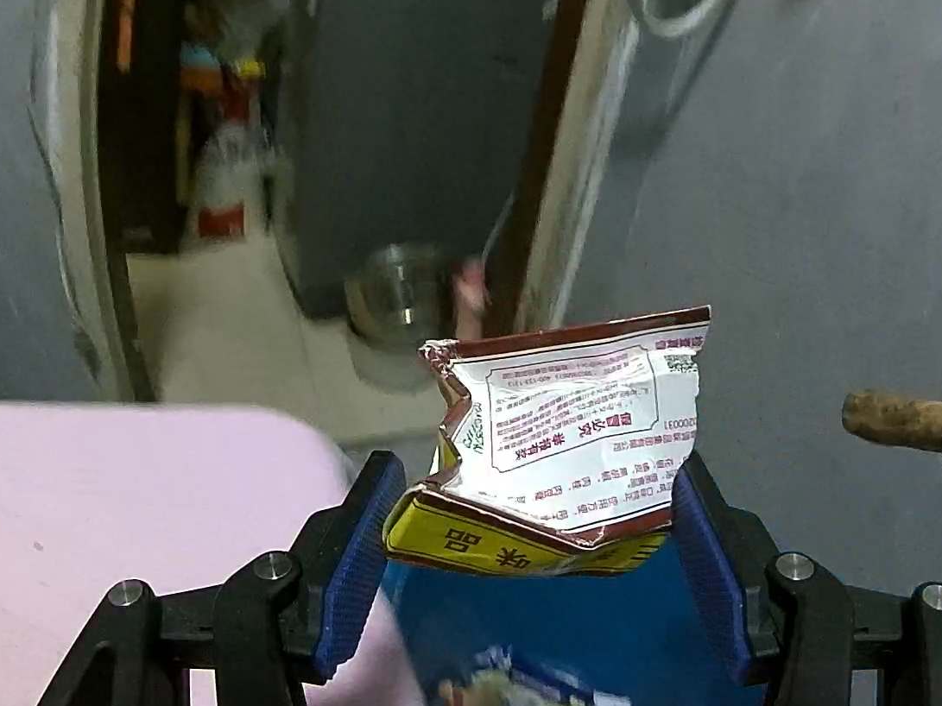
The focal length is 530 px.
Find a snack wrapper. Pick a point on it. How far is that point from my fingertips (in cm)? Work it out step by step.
Where the fingertips would meet: pixel (527, 464), depth ≈ 13.1 cm
Snack wrapper: pixel (567, 431), depth ≈ 10.7 cm
Forward = object depth - fingertip depth = 10.7 - 13.1 = -2.4 cm
Right of the fingertips ≈ 0.8 cm
Down from the fingertips ≈ -1.3 cm
Total distance = √(forward² + right² + down²) = √((-2.4)² + 0.8² + (-1.3)²) = 2.8 cm
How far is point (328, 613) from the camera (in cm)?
6.8
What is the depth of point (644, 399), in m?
0.109
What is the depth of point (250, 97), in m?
1.248
